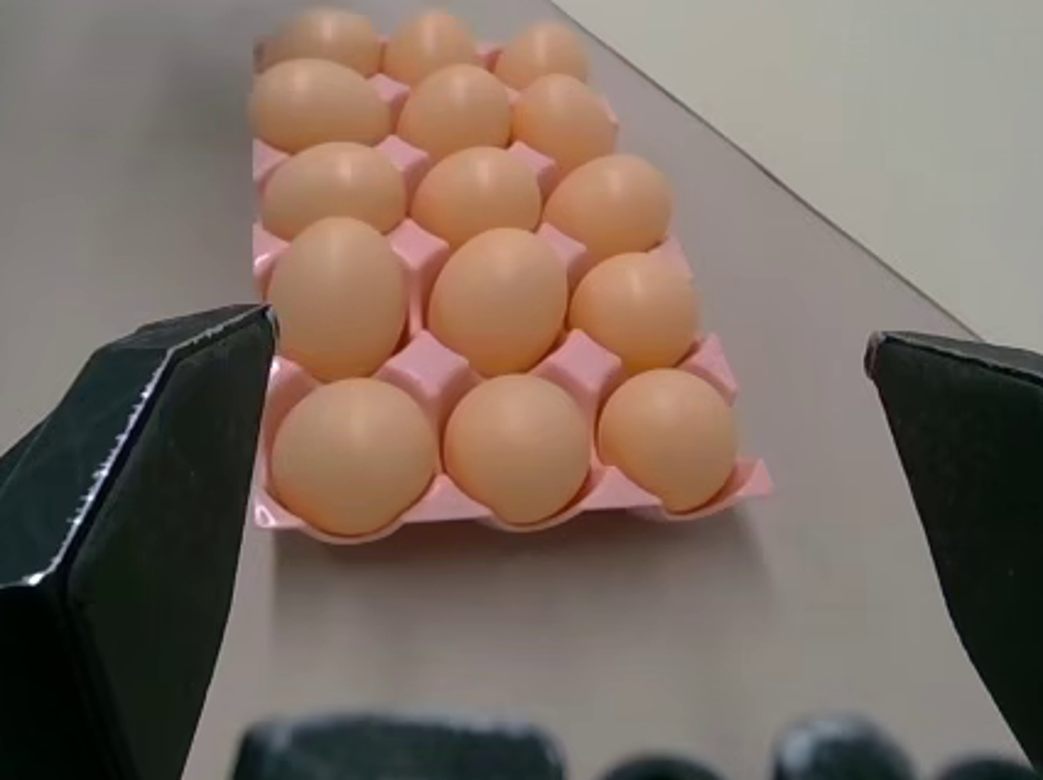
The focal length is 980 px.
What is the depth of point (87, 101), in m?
0.37
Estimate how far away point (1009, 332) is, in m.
0.36
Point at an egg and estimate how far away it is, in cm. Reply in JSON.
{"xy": [519, 437], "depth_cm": 23.8}
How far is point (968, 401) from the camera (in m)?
0.09
